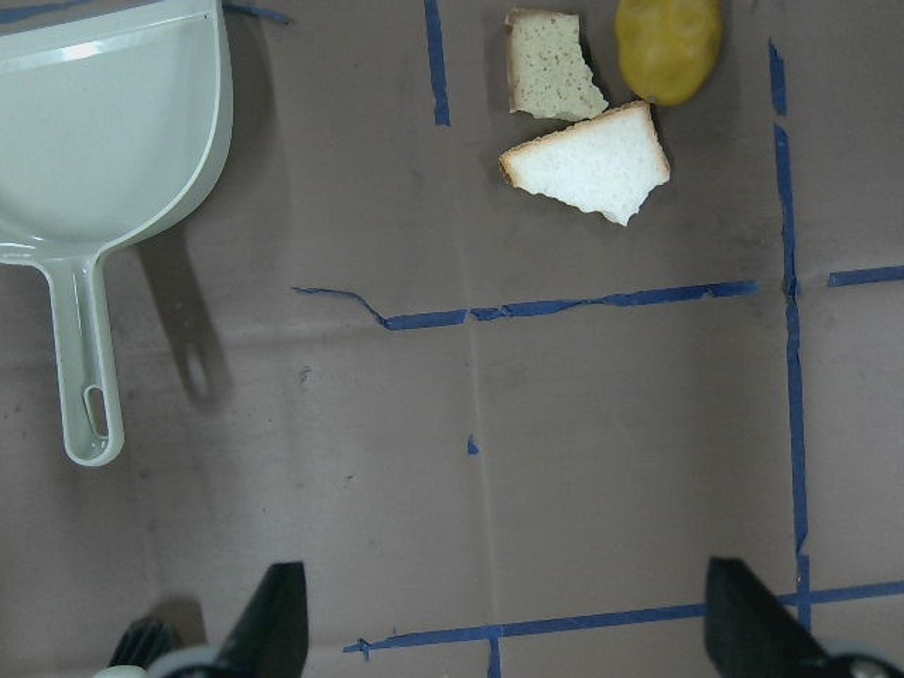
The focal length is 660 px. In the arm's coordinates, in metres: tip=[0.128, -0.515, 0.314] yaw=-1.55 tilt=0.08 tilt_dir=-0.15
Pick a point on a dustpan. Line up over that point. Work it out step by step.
Dustpan: pixel (117, 99)
Where the gripper would land: (466, 406)
Error right in the image: about -0.237 m
Error up in the image: about 0.220 m
Image right, in the arm's axes = (cos(yaw), sin(yaw)) = (cos(-1.55), sin(-1.55)) = (0.021, -1.000)
Image up, in the arm's axes = (-sin(yaw), cos(yaw)) = (1.000, 0.021)
Move = error right * image right + error up * image up = -0.237 * (0.021, -1.000) + 0.220 * (1.000, 0.021) = (0.215, 0.242) m
Goal = tip + move = (0.128, -0.515) + (0.215, 0.242) = (0.343, -0.273) m
Length of the move = sqrt(0.215^2 + 0.242^2) = 0.324 m
Lined up to begin with (within 0.02 m)? 0.324 >= 0.02, so no
